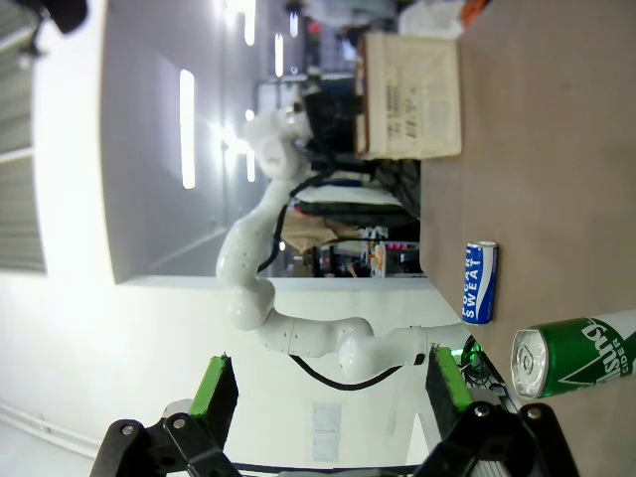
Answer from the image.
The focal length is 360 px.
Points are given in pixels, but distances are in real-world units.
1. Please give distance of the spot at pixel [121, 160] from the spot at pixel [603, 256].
Approx. 2.33 m.
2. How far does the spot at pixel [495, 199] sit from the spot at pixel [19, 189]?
Approx. 3.12 m.
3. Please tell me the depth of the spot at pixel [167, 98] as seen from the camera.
Approx. 2.47 m.
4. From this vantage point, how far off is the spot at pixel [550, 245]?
Approx. 0.37 m.
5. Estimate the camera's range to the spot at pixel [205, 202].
Approx. 3.25 m.
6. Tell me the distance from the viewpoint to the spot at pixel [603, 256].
Approx. 0.27 m.
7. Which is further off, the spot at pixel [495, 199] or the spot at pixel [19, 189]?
The spot at pixel [19, 189].
